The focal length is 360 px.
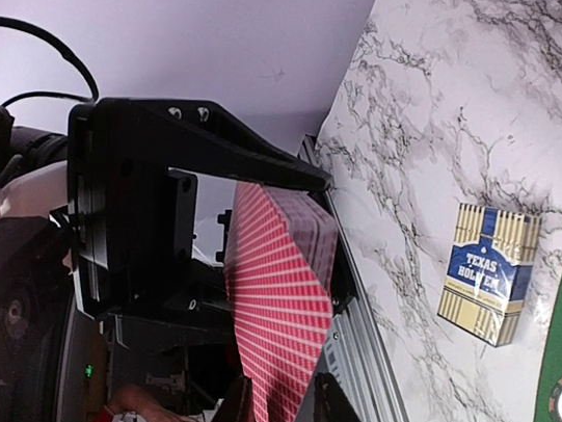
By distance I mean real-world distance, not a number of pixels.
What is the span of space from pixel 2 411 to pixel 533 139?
178.81 inches

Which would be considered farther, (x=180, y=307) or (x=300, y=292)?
(x=180, y=307)

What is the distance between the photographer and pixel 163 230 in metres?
0.173

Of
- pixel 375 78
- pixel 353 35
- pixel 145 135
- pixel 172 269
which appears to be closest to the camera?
pixel 145 135

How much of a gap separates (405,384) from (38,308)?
1.046ft

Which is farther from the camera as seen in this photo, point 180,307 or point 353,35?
point 353,35

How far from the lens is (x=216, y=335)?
0.142 m

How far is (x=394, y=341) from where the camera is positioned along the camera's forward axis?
0.332 metres

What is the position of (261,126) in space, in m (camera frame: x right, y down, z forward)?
(-0.034, -0.147, 0.610)

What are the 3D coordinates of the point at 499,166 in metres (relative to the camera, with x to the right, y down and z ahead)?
(0.165, -0.033, 0.235)

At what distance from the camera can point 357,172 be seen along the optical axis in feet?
1.465

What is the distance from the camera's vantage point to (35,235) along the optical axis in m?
0.089

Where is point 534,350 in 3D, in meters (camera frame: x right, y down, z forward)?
(0.168, 0.092, 0.183)

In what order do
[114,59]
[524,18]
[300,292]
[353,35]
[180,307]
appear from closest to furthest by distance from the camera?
1. [300,292]
2. [180,307]
3. [524,18]
4. [114,59]
5. [353,35]

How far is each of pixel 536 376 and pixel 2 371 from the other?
0.896 feet

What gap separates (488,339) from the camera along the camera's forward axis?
20.3cm

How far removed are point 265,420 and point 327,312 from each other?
5.6cm

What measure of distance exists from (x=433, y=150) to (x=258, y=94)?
1.105 ft

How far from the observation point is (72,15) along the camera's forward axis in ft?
1.304

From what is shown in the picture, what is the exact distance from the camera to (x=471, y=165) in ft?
0.864

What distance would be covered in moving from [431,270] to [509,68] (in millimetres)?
185

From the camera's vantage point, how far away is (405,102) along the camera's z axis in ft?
1.171

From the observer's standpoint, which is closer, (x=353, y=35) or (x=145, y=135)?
(x=145, y=135)
